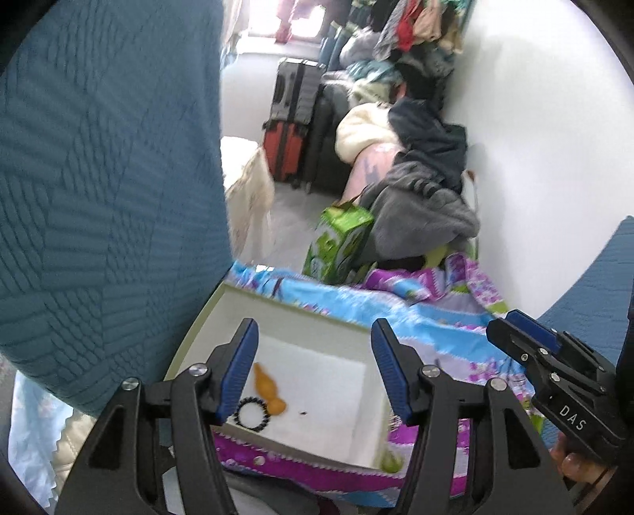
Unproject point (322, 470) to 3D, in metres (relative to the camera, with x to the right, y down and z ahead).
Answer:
(0.011, 0.282, 0.238)

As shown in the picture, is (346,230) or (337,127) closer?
(346,230)

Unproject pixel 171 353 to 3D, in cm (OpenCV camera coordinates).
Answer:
(-17.6, 11.4, 24.8)

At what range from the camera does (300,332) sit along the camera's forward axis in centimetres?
34.4

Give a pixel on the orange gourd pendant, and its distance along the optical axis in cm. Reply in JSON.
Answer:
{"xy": [270, 390], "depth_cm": 30.4}

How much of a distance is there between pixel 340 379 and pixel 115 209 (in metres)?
0.365

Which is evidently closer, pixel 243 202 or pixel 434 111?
pixel 243 202

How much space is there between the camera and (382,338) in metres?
0.100

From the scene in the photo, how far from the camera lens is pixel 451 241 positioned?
65.3cm

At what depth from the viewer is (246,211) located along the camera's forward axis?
60.9cm

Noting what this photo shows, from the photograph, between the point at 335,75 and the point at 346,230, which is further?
the point at 335,75

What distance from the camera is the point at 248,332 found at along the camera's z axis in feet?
0.344

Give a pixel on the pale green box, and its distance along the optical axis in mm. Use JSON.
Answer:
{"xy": [198, 336], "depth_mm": 273}

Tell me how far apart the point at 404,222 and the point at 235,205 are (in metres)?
0.492

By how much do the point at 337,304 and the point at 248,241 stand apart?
0.443 meters

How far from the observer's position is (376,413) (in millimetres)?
246

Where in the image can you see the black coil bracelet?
[253,413]

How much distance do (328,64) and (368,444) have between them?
1960mm

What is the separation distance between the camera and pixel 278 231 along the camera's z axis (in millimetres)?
1266

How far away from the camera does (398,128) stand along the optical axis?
2.812 feet
